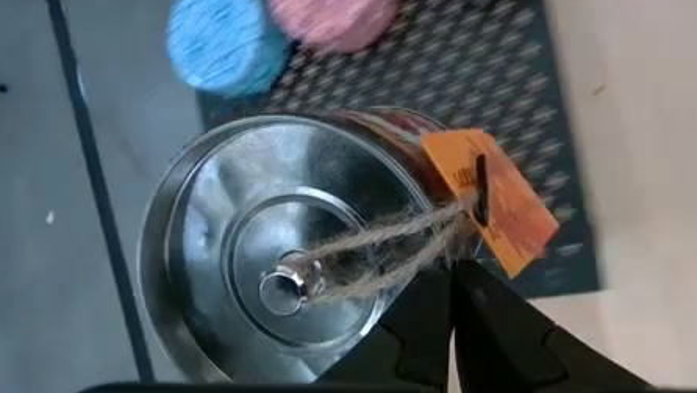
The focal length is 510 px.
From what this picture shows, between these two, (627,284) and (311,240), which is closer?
(311,240)

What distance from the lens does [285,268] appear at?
0.123 m

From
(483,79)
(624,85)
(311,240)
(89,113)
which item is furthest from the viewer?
(89,113)

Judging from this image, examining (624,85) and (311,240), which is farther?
(624,85)

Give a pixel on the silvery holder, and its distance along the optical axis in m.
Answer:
(278,271), 0.124 m

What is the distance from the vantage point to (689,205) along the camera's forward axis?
320 mm

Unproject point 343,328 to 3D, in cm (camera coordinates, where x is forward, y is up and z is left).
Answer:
(12.4, -3.2, 0.1)

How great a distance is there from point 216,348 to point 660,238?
0.312 m

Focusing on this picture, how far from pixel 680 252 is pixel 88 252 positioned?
5.829 ft

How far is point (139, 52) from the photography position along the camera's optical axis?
1604mm

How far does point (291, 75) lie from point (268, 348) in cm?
19.0

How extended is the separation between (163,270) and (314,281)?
0.054 meters

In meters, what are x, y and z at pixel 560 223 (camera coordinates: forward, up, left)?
(0.230, -0.013, -0.100)

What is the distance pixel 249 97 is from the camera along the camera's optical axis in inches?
11.76

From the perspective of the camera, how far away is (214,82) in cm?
27.2

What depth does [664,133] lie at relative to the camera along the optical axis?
0.324m

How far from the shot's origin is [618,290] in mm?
343

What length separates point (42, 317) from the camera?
184.6 cm
